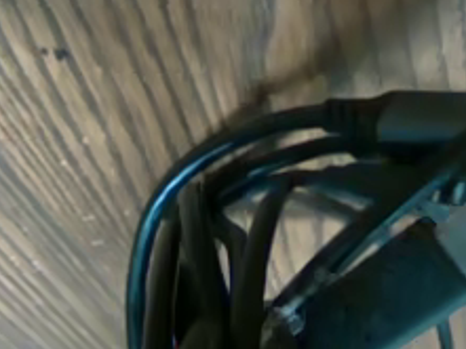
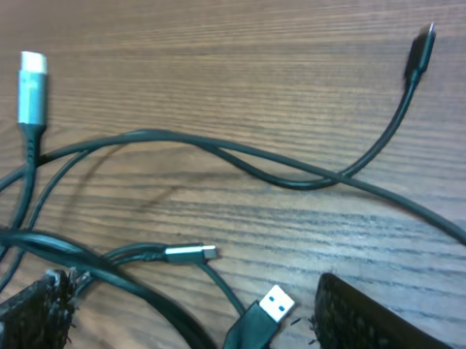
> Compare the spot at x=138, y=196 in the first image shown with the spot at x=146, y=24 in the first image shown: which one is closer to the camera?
The spot at x=146, y=24 in the first image shown
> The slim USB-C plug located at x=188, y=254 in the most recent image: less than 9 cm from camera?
Nope
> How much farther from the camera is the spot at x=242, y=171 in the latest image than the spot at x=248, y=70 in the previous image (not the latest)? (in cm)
5.5 cm
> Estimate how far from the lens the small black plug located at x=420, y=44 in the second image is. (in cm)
18.6 cm
